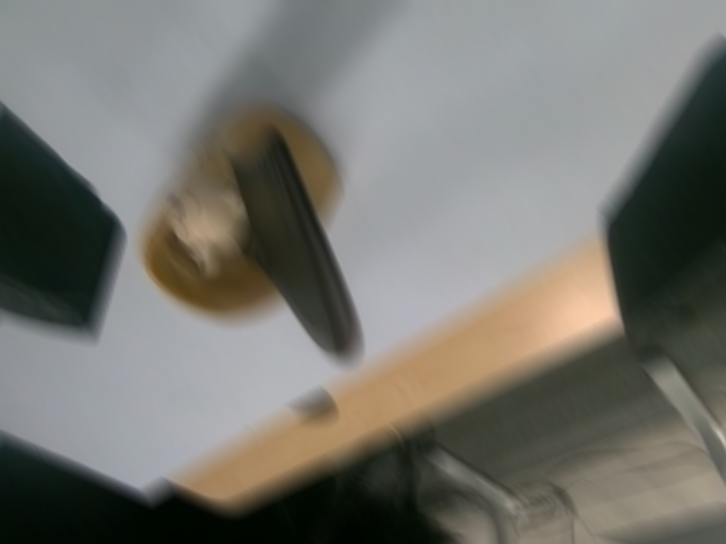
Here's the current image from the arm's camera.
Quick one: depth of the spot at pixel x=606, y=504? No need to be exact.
about 1759 millimetres
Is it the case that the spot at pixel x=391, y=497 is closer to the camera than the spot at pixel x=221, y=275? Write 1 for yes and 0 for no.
0
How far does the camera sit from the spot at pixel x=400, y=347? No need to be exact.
about 366 millimetres
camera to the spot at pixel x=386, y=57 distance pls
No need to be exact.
about 236 millimetres
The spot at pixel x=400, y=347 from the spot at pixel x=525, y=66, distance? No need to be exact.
about 212 millimetres
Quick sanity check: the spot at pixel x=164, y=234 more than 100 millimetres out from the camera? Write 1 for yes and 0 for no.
1
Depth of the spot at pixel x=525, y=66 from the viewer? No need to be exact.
about 231 millimetres
